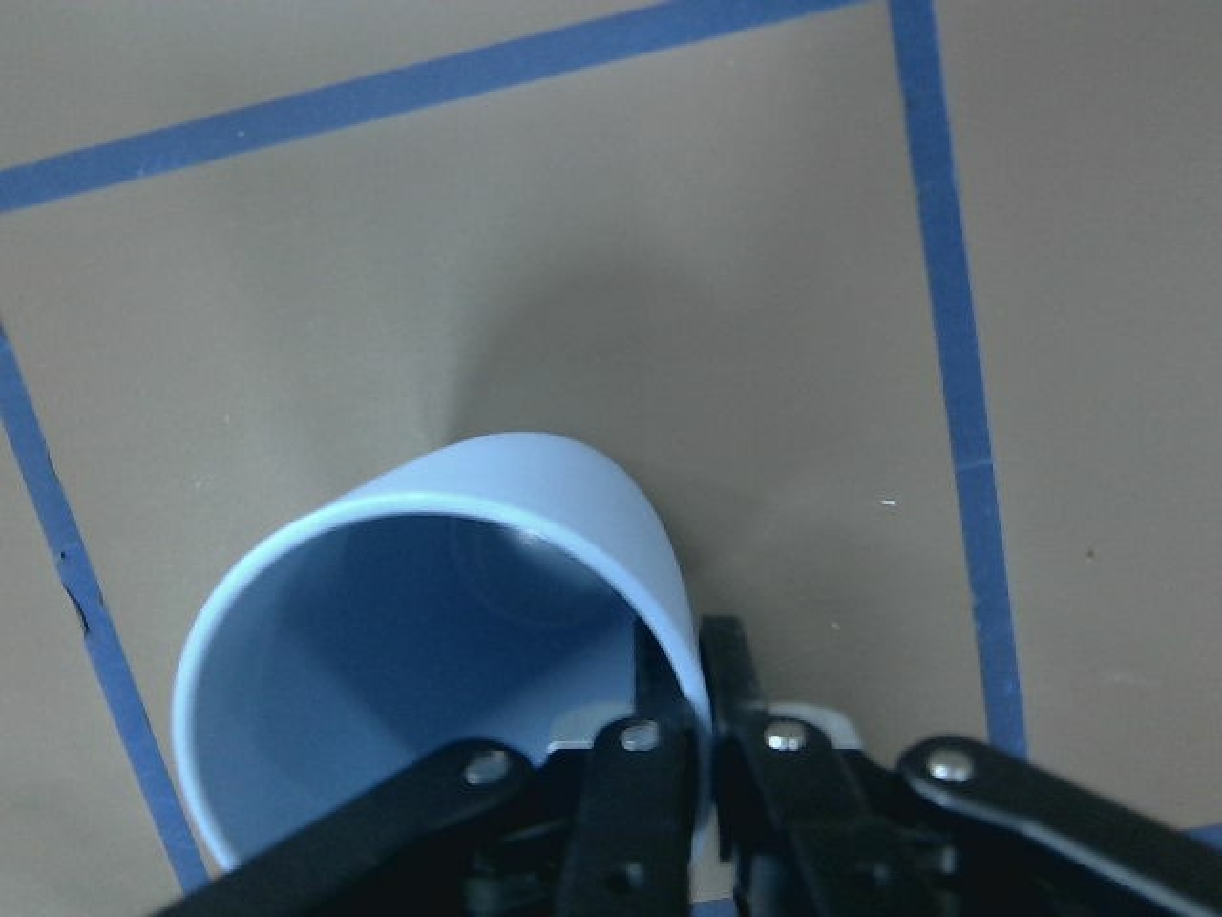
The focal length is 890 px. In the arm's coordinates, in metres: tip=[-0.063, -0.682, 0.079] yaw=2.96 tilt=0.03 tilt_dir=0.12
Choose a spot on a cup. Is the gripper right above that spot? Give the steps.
Cup: at (422, 652)
Going straight down, the gripper lands at: (690, 672)
Gap right in the image ~ -0.060 m
Gap up in the image ~ -0.015 m, ignoring height (the point only appears above the landing spot because of the viewpoint)
Image right, in the arm's axes = (cos(yaw), sin(yaw)) = (cos(2.96), sin(2.96)) = (-0.984, 0.181)
Image up, in the arm's axes = (-sin(yaw), cos(yaw)) = (-0.181, -0.984)
Move = gap right * image right + gap up * image up = -0.060 * (-0.984, 0.181) + (-0.015) * (-0.181, -0.984) = (0.062, 0.004) m
New position = tip + move = (-0.063, -0.682) + (0.062, 0.004) = (-0.001, -0.678) m
Length of the move = sqrt(0.062**2 + 0.004**2) = 0.062 m
Lined up (within 0.02 m)? 0.062 >= 0.02, so no
